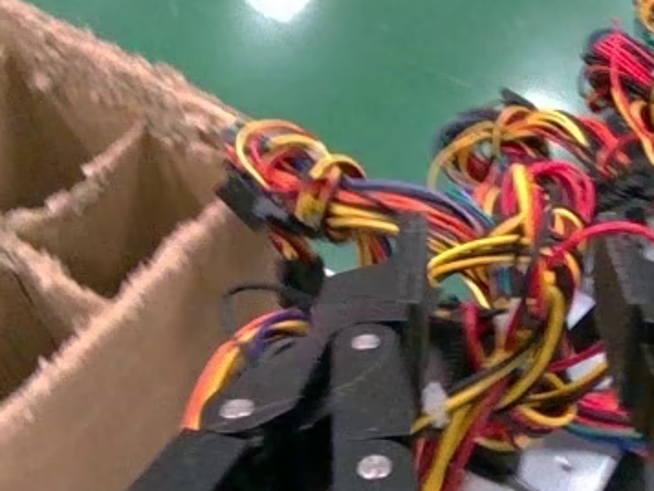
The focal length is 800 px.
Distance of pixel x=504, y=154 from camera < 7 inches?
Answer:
no
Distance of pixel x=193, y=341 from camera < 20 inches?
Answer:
yes
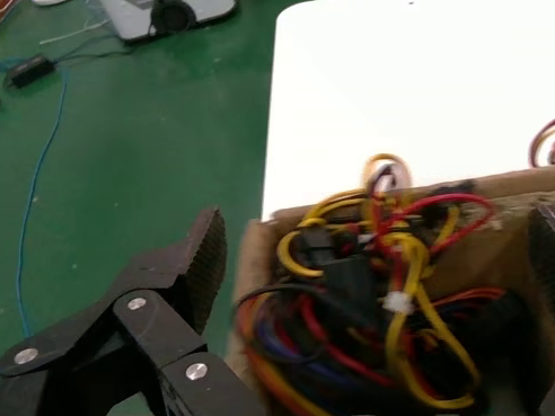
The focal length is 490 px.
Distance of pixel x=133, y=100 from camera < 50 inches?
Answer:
no
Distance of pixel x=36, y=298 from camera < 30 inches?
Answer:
no
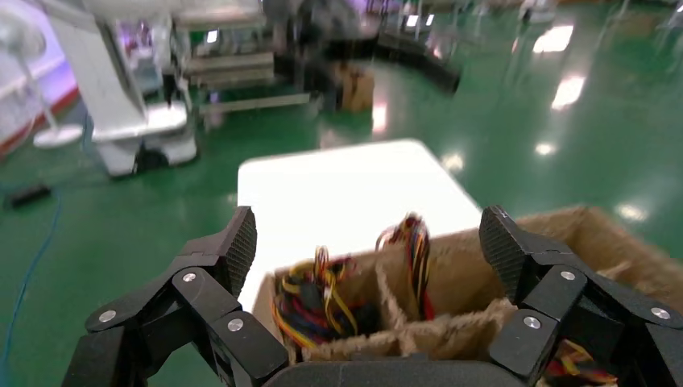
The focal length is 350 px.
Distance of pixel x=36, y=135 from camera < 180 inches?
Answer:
yes
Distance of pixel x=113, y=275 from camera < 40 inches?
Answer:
no
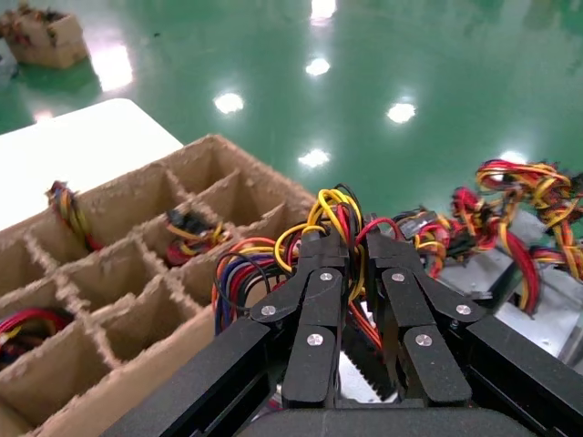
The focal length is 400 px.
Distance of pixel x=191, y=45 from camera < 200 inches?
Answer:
yes
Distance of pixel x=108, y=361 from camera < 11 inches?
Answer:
no
